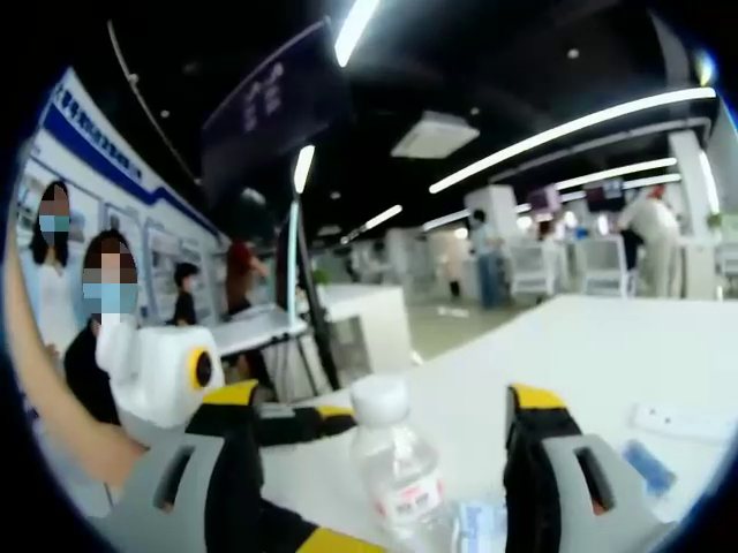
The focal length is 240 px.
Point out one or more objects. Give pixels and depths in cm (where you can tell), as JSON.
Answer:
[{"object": "blue packet", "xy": [652, 467]}, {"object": "bottle", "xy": [398, 467], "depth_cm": 11.3}, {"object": "table", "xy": [600, 346]}]

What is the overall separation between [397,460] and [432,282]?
4951 millimetres

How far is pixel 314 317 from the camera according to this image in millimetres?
608

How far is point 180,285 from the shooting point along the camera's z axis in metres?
1.513

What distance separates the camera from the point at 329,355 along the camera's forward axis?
0.649 metres

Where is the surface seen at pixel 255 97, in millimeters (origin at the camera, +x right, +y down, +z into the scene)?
(-336, -490, 451)

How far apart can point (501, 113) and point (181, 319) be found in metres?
4.202

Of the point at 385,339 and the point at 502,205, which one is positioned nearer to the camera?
the point at 385,339

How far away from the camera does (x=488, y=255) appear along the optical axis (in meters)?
3.204

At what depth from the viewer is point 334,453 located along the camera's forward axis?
0.895ft

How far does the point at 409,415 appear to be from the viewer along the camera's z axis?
34.4 centimetres

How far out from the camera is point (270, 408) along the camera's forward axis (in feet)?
0.535

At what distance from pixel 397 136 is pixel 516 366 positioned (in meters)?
3.269

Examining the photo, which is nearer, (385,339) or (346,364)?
(385,339)

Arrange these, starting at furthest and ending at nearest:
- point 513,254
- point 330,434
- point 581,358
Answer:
point 513,254 > point 581,358 > point 330,434

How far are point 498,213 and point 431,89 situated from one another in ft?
10.192

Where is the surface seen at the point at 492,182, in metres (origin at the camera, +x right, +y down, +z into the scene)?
(2.378, -2.098, 4.559)

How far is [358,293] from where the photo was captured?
2.149 meters
